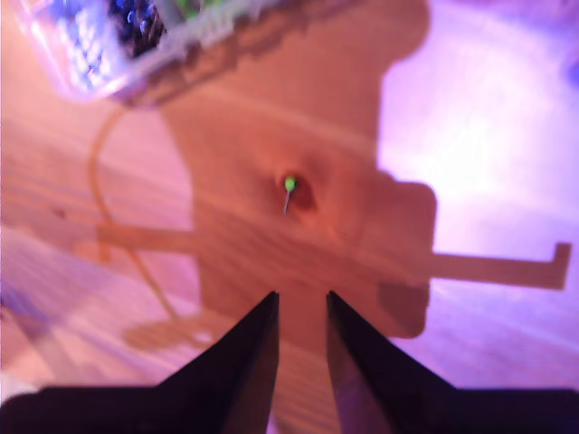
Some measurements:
Find a pin and give the pixel. (289, 183)
Can you tell if the spot at pixel (502, 284) is closer to the camera than the spot at pixel (66, 137)? Yes or no? yes
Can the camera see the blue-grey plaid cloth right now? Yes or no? no
